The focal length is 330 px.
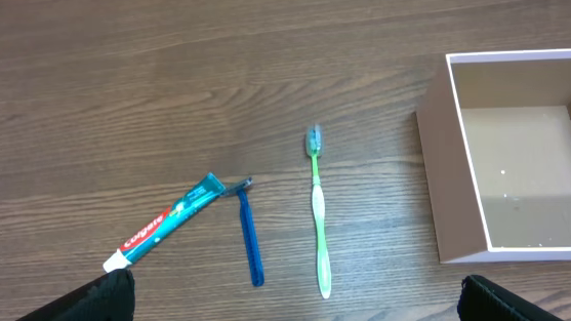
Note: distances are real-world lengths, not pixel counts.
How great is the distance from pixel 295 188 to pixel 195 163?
12.5 centimetres

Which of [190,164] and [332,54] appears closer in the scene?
[190,164]

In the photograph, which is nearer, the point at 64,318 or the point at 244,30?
the point at 64,318

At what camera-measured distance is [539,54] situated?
0.308 meters

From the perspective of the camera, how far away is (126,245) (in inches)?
13.99

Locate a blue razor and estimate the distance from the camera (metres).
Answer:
[248, 238], 0.359 metres

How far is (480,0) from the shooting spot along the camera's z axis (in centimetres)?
46.6

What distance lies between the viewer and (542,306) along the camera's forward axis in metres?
0.312

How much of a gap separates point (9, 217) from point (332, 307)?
0.382m

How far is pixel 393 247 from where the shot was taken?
346 mm

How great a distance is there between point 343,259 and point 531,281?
19.0cm

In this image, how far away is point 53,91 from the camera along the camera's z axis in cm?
46.2

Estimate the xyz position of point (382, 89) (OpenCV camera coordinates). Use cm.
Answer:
(12.4, -9.0, 42.2)

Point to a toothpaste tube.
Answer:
(164, 224)

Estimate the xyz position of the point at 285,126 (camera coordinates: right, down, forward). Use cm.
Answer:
(0.0, -4.1, 41.2)

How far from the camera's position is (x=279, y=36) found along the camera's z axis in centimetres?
46.8

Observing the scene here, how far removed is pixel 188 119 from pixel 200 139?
3.5cm

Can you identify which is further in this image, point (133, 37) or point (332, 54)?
point (133, 37)

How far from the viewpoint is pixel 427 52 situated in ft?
1.439
